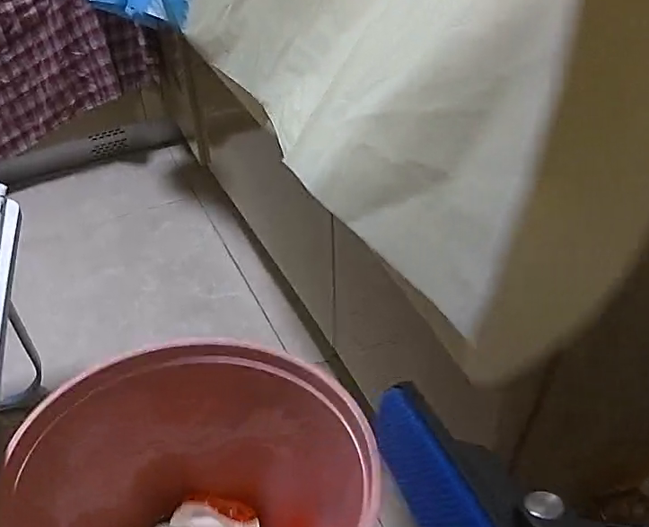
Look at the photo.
[request] Depth-wise, the surface at (79, 109) or the pink bin at pixel (86, 405): which comes first?
[reply] The pink bin at pixel (86, 405)
[request] How much farther than the surface at (350, 363) is the surface at (78, 56) from the camera? [centimetres]
[reply] 55.7 cm
[request] From where the camera is, is the surface at (277, 224) the more distant one compared to the surface at (564, 469)?
[reply] Yes
[request] Depth reading at the surface at (99, 451)? [centimetres]
[reply] 39.6 cm
[request] how far is it the surface at (564, 469) to the pink bin at pixel (86, 405)
[centimetres]
[reply] 35.4 cm
[request] Guess how far the surface at (585, 375) is from the lens. [centimetres]
[reply] 27.6 cm
